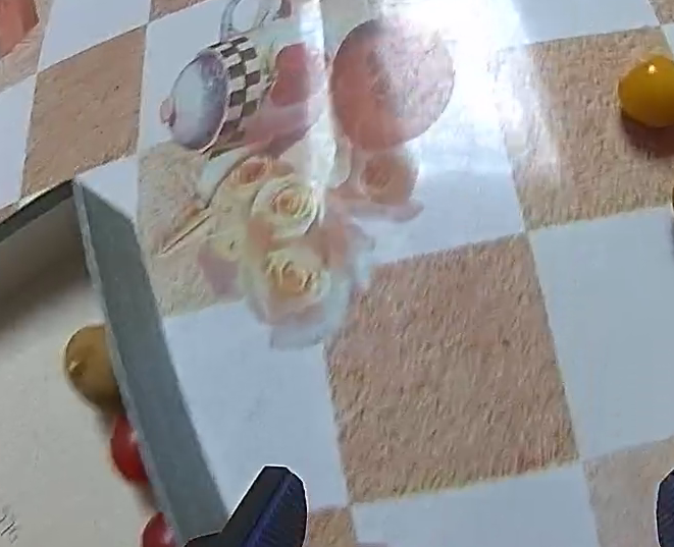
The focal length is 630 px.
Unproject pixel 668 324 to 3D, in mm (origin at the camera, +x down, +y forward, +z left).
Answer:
(14, 156, -91)

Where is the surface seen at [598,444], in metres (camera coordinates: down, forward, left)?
(0.046, 0.153, -0.069)

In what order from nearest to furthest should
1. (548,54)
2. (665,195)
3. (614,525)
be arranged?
(614,525) → (665,195) → (548,54)

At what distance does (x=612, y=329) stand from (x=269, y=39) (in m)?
0.160

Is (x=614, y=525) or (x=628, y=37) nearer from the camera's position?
(x=614, y=525)

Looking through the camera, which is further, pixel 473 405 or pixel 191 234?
pixel 191 234

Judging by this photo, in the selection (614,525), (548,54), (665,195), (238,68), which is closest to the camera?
(614,525)

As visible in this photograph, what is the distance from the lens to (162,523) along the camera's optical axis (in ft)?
0.532

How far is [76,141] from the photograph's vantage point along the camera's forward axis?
241mm

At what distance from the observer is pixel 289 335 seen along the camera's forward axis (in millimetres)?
188

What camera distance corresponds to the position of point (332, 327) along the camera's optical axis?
18.5 cm

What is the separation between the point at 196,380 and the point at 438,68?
127mm

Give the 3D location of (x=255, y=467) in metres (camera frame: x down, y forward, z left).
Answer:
(0.056, 0.179, 0.026)

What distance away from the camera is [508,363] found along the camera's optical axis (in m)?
0.167

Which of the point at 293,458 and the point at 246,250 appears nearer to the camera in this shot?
the point at 293,458

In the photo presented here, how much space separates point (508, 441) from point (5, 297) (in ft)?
0.619

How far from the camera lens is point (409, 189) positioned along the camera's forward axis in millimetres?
191

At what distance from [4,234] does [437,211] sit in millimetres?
145

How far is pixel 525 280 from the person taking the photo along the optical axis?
0.172m

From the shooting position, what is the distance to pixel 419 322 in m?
0.178

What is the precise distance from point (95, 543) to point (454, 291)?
141mm

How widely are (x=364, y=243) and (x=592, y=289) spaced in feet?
0.225

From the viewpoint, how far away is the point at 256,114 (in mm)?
216
